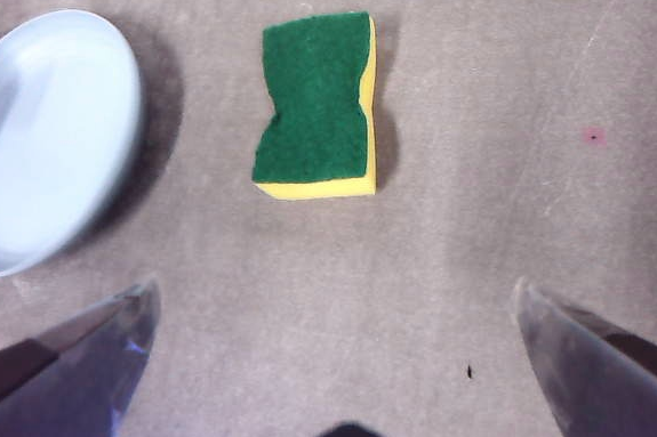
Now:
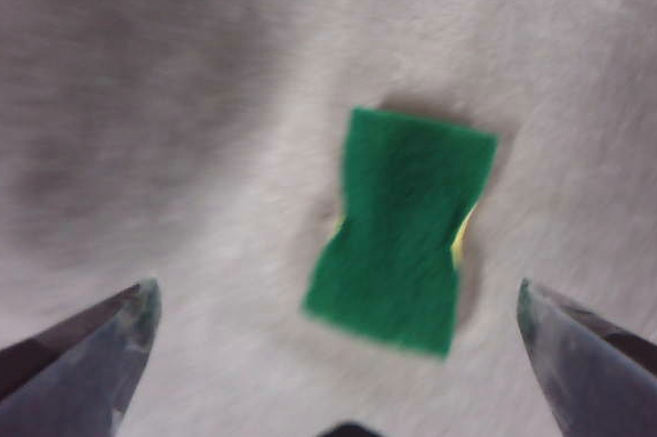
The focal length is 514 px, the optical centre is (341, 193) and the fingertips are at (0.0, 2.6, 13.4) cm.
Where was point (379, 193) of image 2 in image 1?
[294, 80]
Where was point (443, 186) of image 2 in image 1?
[340, 58]
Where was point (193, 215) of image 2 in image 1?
[167, 160]
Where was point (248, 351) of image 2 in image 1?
[231, 245]
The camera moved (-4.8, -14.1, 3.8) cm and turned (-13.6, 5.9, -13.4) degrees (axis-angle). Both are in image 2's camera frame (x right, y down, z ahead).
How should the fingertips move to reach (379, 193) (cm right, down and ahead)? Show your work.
Match in image 1: (294, 80)
Lens distortion: small
With the camera's turn undone = (294, 80) rotated by (13.6, -5.9, 13.4) degrees = (279, -75)
Disparity in y = -75 − 193 = -268 px
Pixels from centre = -75 − 193 = -268 px
Depth = (focal length × move down − pixels from centre × move ahead) / disparity = (514 × (-14.1) − (-268) × 3.8) / (-268) = (-7247.4 − (-1018.4)) / (-268) = -6229 / (-268) = 23.2 cm
Right of the camera = (x − centre x) × depth / focal length = (379 − 341) × 23.2 / 514 = 1.7 cm
Down from the camera = (y − centre y) × depth / focal length = (193 − 193) × 23.2 / 514 = 0.0 cm
From the fingertips = (right, down, depth) − fingertips = (1.7, 0.0, 23.2) − (0.0, 2.6, 13.4) = (1.7, -2.6, 9.8) cm
Between the fingers? no
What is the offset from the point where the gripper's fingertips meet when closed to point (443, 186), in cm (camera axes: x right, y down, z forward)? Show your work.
Match in image 1: (340, 58)
Lens distortion: small
With the camera's turn undone = (340, 58) rotated by (13.6, -5.9, 13.4) degrees = (334, -86)
Disparity in y = -86 − 186 = -272 px
Pixels from centre = -86 − 193 = -279 px
Depth = (focal length × move down − pixels from centre × move ahead) / disparity = (514 × (-14.1) − (-279) × 3.8) / (-272) = (-7247.4 − (-1060.2)) / (-272) = -6187.2 / (-272) = 22.7 cm
Right of the camera = (x − centre x) × depth / focal length = (443 − 341) × 22.7 / 514 = 4.5 cm
Down from the camera = (y − centre y) × depth / focal length = (186 − 193) × 22.7 / 514 = -0.3 cm
From the fingertips = (right, down, depth) − fingertips = (4.5, -0.3, 22.7) − (0.0, 2.6, 13.4) = (4.5, -2.9, 9.3) cm
Between the fingers? no
